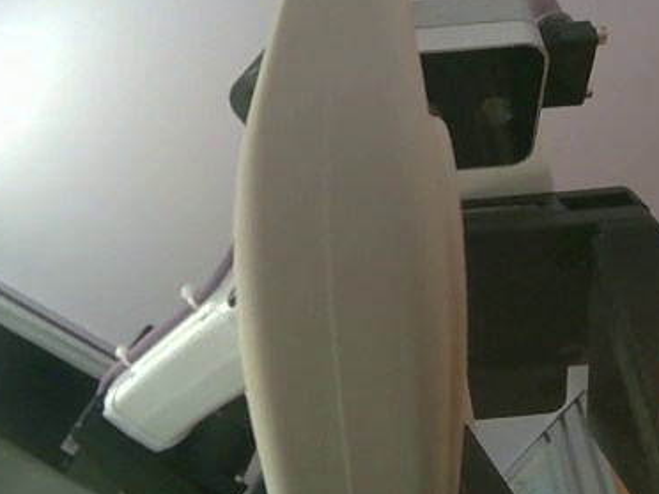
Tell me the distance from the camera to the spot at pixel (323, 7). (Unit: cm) In camera coordinates, the spot at pixel (323, 7) has a depth of 7.4 centimeters.
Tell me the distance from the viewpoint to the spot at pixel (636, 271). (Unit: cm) The spot at pixel (636, 271) appears at a camera distance of 17.8 centimeters.
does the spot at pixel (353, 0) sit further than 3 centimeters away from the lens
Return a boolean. True
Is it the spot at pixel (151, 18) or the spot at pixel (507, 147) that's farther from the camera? From the camera's viewpoint, the farther of the spot at pixel (151, 18) and the spot at pixel (507, 147) is the spot at pixel (151, 18).
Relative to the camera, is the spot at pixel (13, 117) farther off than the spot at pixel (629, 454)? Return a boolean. True
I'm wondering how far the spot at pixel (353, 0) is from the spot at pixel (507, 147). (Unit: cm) The spot at pixel (507, 147) and the spot at pixel (353, 0) are 12.5 centimeters apart.
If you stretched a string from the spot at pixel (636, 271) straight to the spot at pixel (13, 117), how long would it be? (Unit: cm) In the real scene, the spot at pixel (636, 271) and the spot at pixel (13, 117) are separated by 73.6 centimeters, point to point.
